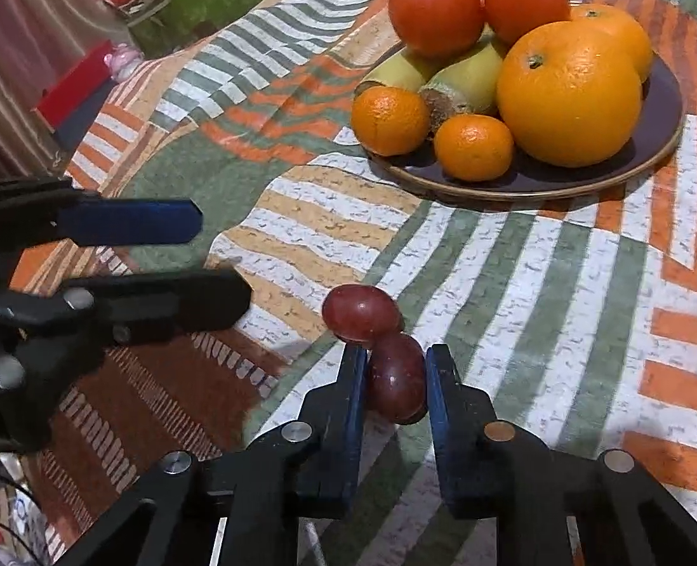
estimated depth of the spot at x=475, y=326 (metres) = 0.128
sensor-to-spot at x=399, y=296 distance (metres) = 0.148
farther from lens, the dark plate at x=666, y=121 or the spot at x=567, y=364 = dark plate at x=666, y=121
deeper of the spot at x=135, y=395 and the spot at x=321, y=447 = spot at x=135, y=395
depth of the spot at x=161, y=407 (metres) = 0.147
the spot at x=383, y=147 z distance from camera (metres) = 0.172
